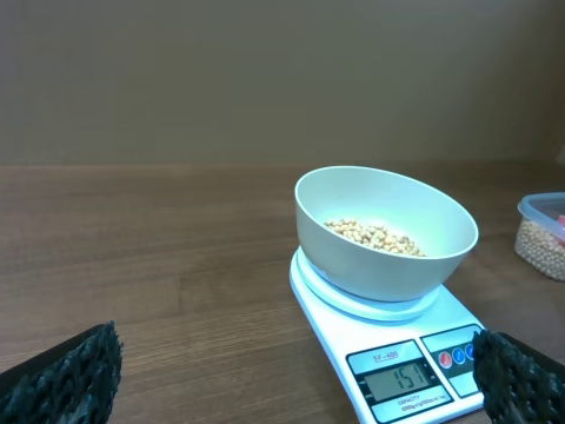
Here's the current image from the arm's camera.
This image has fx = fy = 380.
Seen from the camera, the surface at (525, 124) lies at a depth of 842 millimeters.
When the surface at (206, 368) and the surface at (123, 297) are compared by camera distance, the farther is the surface at (123, 297).
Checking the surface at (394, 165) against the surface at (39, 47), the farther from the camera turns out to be the surface at (394, 165).
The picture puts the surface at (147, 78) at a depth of 537 millimeters.
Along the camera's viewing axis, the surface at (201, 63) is 549 millimeters out.
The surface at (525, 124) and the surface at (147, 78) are 805 millimeters apart.
